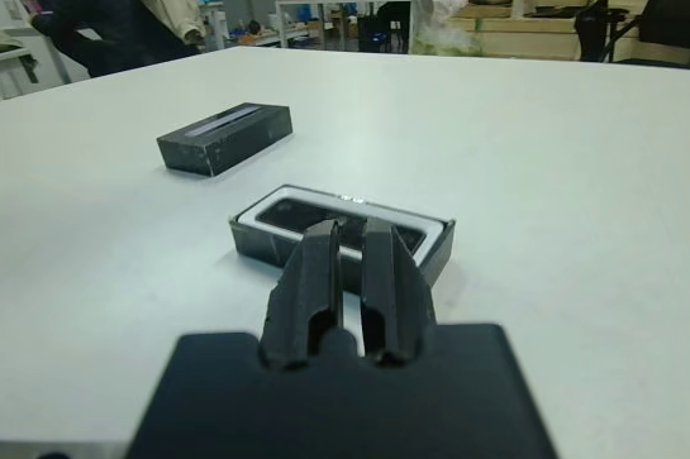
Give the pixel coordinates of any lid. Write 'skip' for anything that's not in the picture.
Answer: x=225, y=135
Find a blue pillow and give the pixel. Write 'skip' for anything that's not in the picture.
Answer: skip
